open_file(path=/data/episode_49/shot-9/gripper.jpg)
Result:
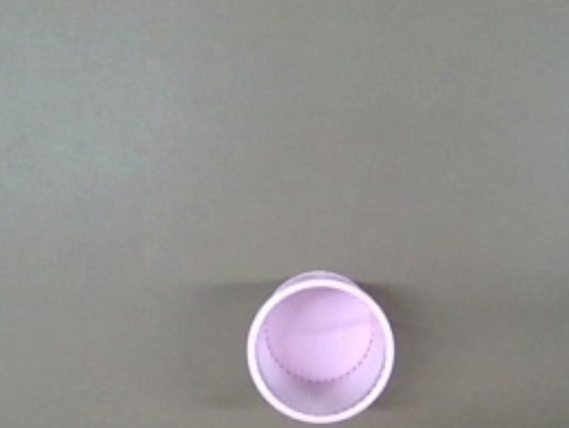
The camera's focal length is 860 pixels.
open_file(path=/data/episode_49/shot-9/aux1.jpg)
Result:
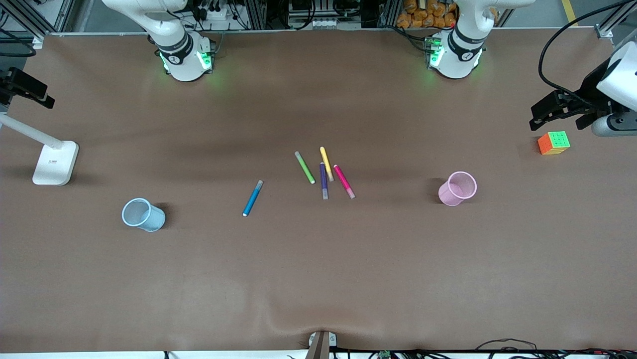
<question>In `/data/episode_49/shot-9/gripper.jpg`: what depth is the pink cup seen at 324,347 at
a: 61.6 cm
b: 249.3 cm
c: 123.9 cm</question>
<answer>a</answer>
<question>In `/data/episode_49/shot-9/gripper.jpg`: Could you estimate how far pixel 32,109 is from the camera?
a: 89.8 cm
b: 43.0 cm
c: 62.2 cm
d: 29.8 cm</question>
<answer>c</answer>
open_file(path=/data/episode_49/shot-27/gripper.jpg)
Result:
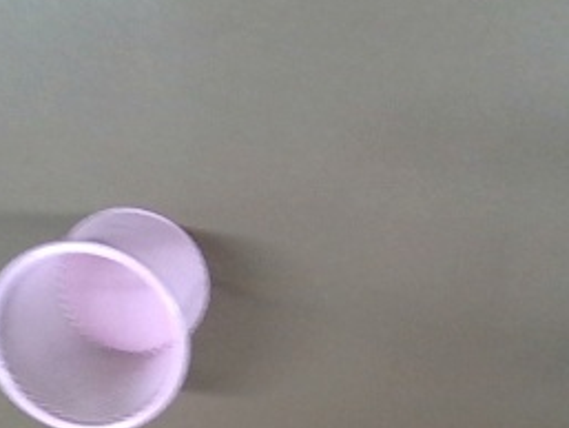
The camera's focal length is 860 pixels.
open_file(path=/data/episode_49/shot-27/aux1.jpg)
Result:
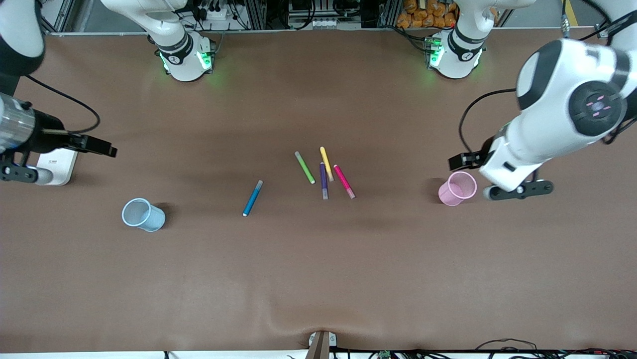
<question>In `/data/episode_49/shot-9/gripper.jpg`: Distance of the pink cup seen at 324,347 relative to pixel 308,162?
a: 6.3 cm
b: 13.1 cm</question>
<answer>b</answer>
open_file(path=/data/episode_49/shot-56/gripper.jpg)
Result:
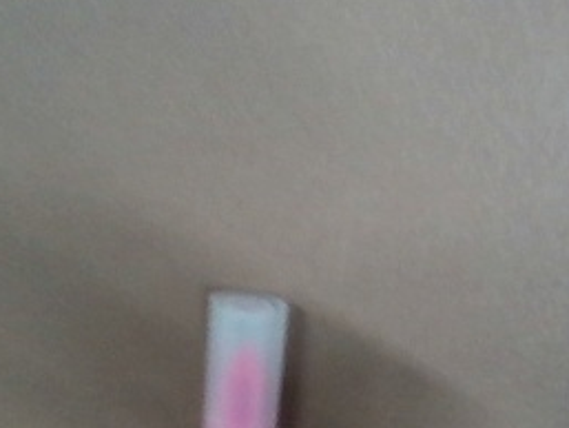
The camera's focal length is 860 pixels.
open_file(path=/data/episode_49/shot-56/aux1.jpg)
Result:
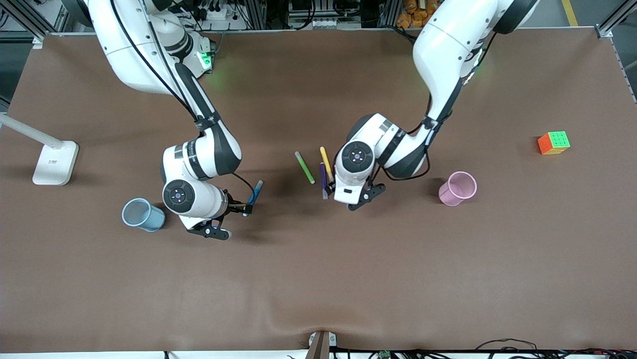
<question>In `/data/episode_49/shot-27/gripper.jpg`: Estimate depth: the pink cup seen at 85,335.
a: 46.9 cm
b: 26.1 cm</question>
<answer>a</answer>
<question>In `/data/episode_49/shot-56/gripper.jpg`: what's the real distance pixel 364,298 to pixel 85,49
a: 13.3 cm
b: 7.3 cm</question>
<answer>b</answer>
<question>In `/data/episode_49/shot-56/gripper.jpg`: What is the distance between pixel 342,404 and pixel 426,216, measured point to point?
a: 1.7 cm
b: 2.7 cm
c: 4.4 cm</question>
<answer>c</answer>
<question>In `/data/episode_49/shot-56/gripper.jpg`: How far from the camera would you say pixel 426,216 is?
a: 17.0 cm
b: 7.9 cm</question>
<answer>a</answer>
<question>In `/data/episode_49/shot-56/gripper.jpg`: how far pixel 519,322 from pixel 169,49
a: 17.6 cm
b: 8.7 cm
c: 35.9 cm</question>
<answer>b</answer>
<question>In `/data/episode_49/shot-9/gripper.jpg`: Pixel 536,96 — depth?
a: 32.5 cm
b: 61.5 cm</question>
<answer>b</answer>
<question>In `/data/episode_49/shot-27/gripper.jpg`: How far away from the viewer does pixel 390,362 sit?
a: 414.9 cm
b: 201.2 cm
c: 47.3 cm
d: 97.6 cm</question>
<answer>c</answer>
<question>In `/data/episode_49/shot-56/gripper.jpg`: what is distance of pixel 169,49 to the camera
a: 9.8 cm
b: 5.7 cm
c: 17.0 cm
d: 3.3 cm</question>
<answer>c</answer>
